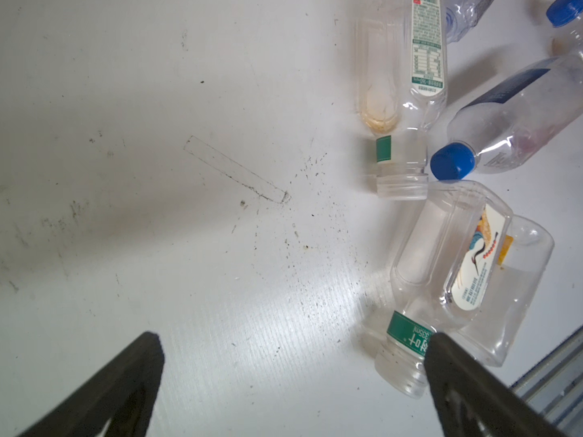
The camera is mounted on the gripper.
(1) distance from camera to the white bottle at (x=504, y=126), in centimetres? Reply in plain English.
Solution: Around 22.7 centimeters.
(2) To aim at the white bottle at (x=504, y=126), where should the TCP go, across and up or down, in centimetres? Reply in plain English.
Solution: You'd go 17.6 centimeters to the right and 3.3 centimeters up.
